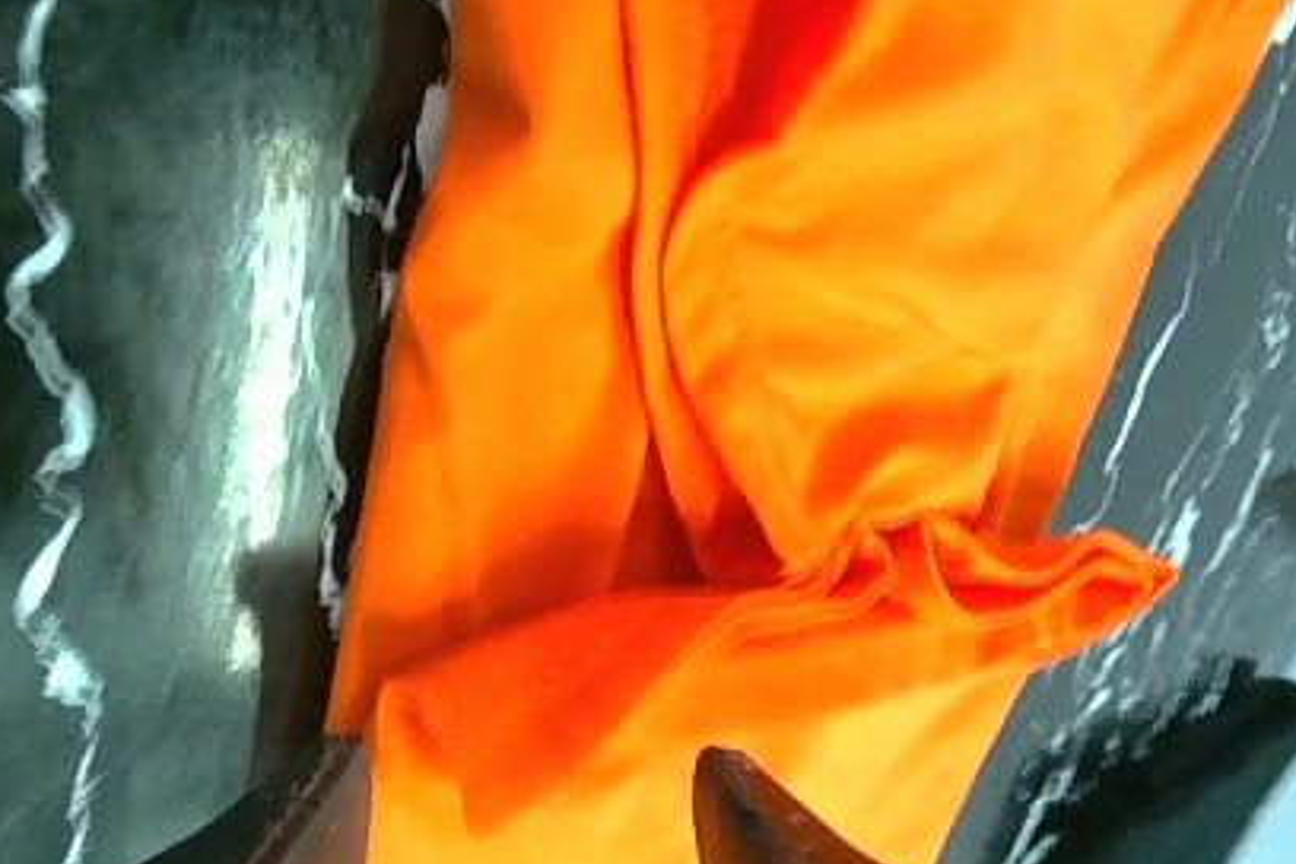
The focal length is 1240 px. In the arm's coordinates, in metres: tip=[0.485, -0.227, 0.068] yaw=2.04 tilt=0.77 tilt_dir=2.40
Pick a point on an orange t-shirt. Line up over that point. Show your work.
Orange t-shirt: at (802, 312)
Going straight down, the gripper lands at: (273, 568)
Offset right in the picture ~ 0.097 m
Offset up in the picture ~ 0.021 m
Picture right, in the arm's axes = (cos(yaw), sin(yaw)) = (cos(2.04), sin(2.04)) = (-0.452, 0.892)
Picture up, in the arm's axes = (-sin(yaw), cos(yaw)) = (-0.892, -0.452)
Move = offset right * picture right + offset up * picture up = 0.097 * (-0.452, 0.892) + 0.021 * (-0.892, -0.452) = (-0.063, 0.077) m
New position = tip + move = (0.485, -0.227) + (-0.063, 0.077) = (0.422, -0.150) m
Distance to move = sqrt((-0.063)**2 + 0.077**2) = 0.099 m
Lined up already (within 0.02 m)? 0.099 >= 0.02, so no
